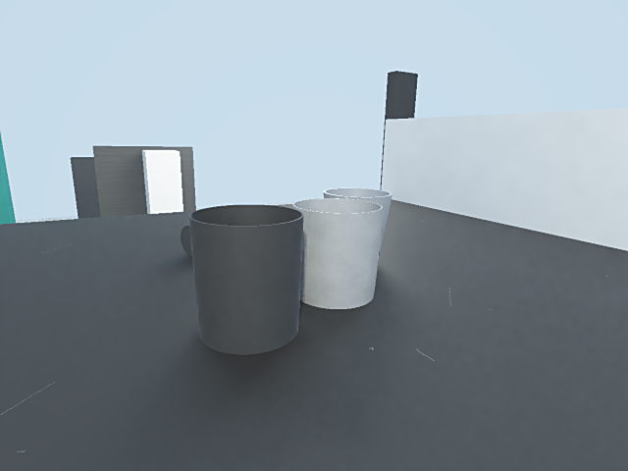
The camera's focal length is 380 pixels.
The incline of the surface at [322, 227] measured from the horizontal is 90°.
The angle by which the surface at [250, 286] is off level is 88°.
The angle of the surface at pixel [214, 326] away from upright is 2°.
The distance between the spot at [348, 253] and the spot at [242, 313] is 4.9 inches.
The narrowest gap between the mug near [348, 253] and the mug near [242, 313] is 1.0 inches.
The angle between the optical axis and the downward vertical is 76°.
